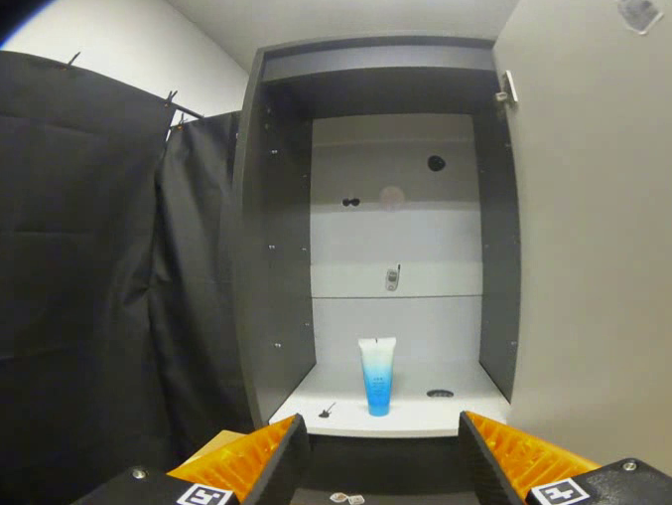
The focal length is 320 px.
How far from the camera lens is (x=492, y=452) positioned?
84 millimetres

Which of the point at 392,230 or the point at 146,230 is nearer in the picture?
the point at 392,230

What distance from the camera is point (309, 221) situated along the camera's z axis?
2.411 ft

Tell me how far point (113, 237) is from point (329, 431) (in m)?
0.909

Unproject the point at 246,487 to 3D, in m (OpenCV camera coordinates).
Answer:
(-0.034, 0.085, 0.076)

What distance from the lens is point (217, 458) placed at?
0.087 meters

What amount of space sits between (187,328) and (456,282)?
34.35 inches

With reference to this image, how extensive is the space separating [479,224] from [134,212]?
3.415 ft

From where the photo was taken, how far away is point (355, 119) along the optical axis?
731 mm

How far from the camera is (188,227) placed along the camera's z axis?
105.9 centimetres

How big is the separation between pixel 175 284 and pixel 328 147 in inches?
28.31

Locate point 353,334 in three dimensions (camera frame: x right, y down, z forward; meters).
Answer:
(0.037, 0.209, 0.705)

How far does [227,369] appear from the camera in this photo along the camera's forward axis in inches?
39.38

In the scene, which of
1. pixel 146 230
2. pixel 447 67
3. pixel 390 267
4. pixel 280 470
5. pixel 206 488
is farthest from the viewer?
pixel 146 230

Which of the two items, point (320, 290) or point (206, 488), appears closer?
point (206, 488)

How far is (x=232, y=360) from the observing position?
1.008 m

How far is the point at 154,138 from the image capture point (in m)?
1.019
